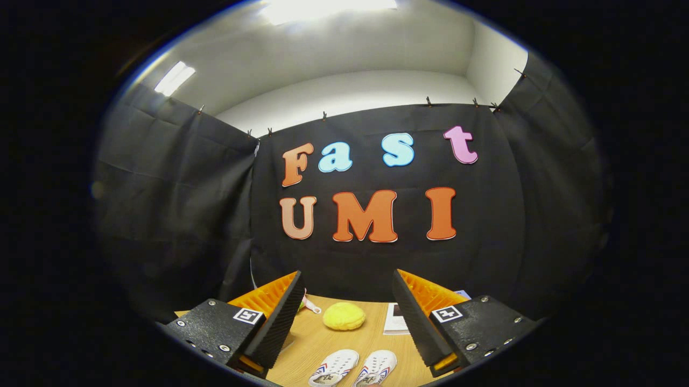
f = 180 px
### From the camera, how far is point (275, 174)?
A. 130 centimeters B. 85 centimeters
A.

### From the camera, how far is point (337, 241)?
A. 58 centimeters B. 33 centimeters C. 19 centimeters D. 100 centimeters
D.

### From the camera, how far is the white booklet @ (395, 318)?
A. 54 centimeters B. 79 centimeters
A.

